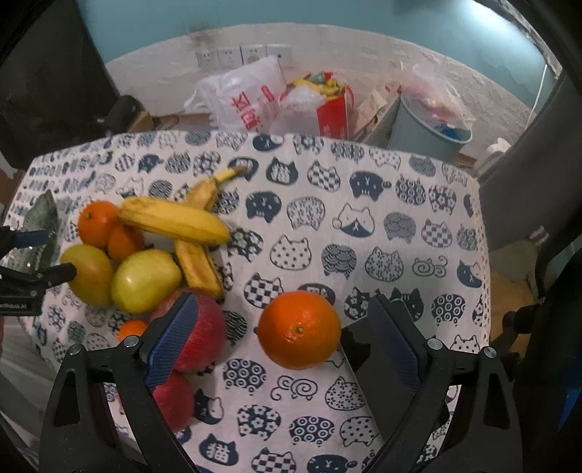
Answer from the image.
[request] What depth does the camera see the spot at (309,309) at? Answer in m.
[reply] 0.159 m
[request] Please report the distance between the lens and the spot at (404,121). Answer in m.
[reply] 0.488 m
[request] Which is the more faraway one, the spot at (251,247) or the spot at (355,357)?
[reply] the spot at (251,247)
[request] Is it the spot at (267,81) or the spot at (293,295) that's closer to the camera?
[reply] the spot at (293,295)
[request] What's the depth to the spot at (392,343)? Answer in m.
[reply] 0.078 m
